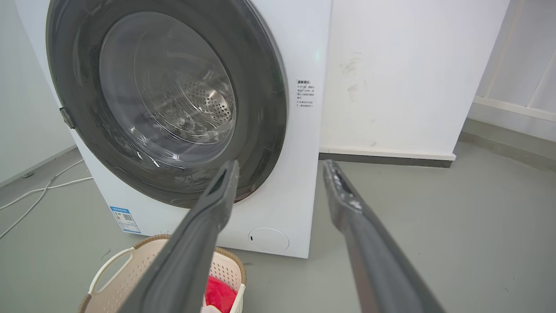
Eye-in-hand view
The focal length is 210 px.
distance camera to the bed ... not in this picture
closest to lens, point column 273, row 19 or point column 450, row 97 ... point column 273, row 19
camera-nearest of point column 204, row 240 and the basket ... point column 204, row 240
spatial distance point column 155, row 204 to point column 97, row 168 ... 7.2in
